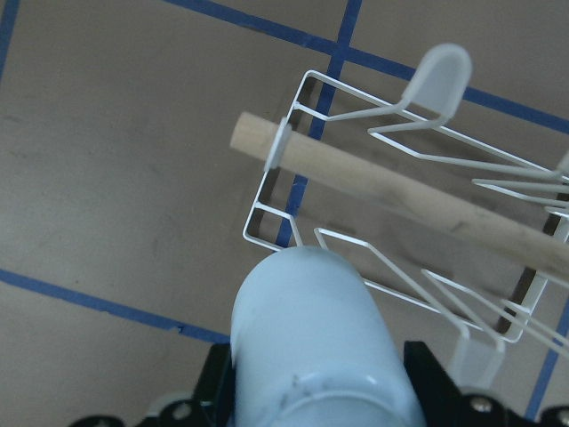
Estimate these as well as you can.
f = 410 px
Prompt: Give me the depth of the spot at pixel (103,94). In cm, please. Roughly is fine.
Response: 30 cm

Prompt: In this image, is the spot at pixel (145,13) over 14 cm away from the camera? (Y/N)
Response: Y

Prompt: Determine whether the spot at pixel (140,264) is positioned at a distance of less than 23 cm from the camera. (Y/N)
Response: N

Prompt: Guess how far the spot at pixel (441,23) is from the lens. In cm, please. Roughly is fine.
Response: 30 cm

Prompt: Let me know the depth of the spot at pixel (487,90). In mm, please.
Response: 303 mm

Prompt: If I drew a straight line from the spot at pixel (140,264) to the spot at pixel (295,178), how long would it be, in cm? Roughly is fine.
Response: 13 cm

